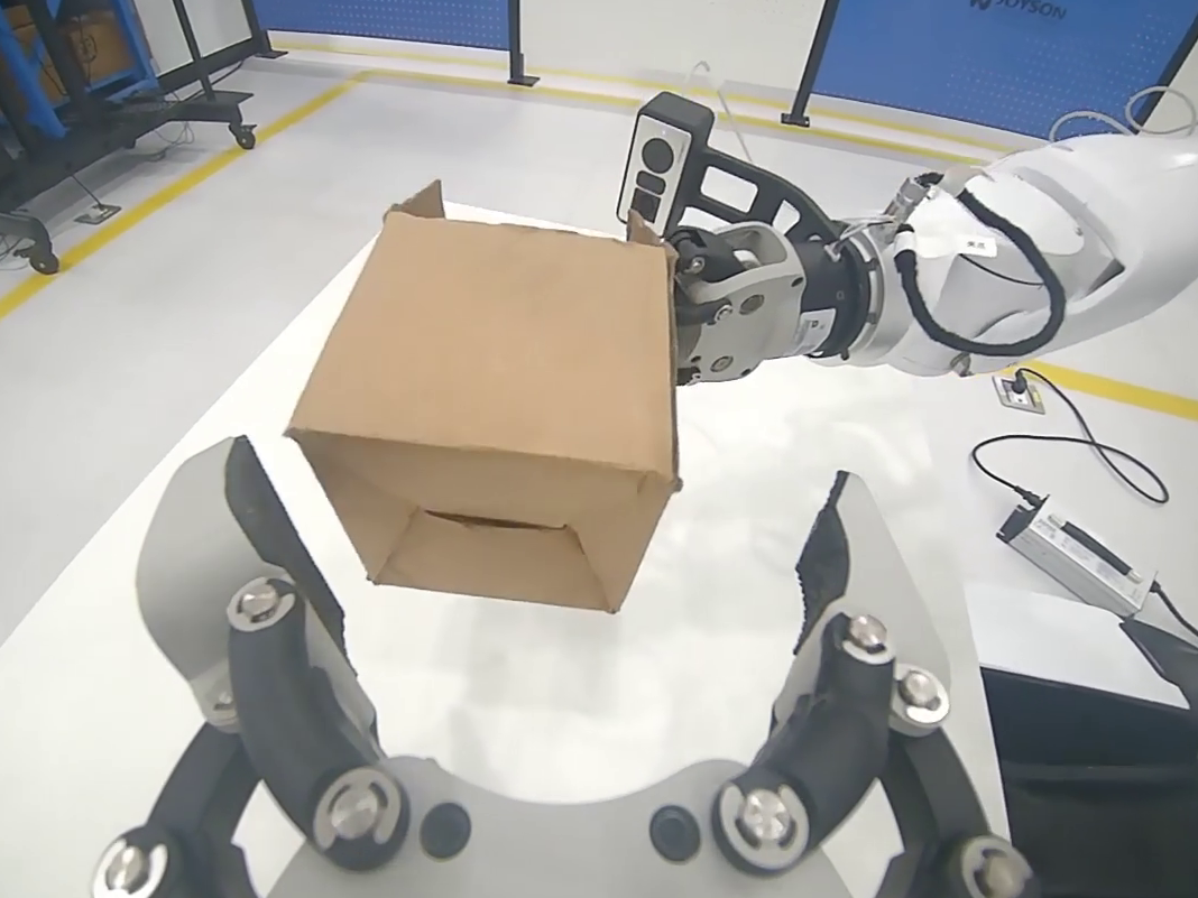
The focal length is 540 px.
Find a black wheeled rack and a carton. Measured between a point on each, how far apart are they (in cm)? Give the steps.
Black wheeled rack: at (45, 22), depth ≈ 167.9 cm
Carton: at (497, 380), depth ≈ 11.6 cm
Gap across the image ≈ 237.1 cm
Depth gap = 167.9 - 11.6 = 156.3 cm
Total distance = √(gap across the image² + depth gap²) = √(237.1² + 156.3²) = 284.0 cm
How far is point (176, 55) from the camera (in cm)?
246.0
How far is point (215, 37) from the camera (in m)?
2.678
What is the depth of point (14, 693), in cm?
27.6
